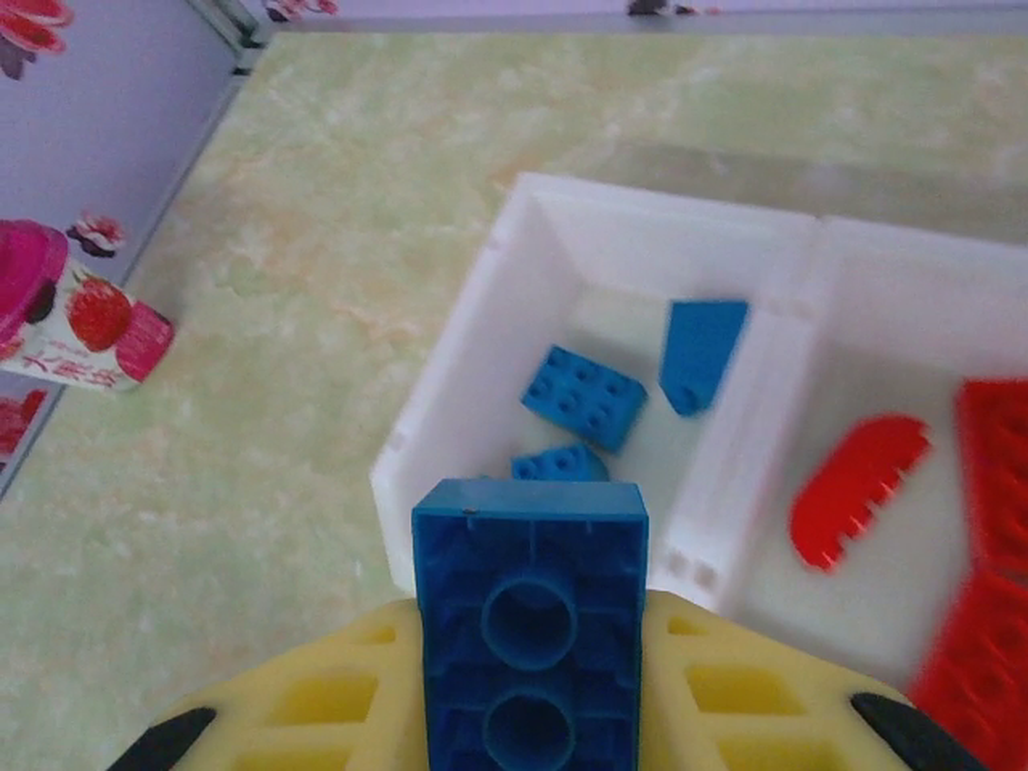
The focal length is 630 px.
Q1. What is the real-world size of the small blue plastic lego brick @ <580, 394> at its longest? I need it in centimeters. A rough figure will do. Number only.
A1. 5

Q2. the small blue plastic lego brick @ <580, 394> broader than 2.1 centimetres
Yes or no?
A2. Yes.

Q3. What's the depth to the white three-compartment tray? I need it in centimeters. A rough figure will do. Number only.
A3. 23

Q4. between the dark blue lego brick @ <530, 569> and the small blue plastic lego brick @ <580, 394> which is further from camera
A4. small blue plastic lego brick

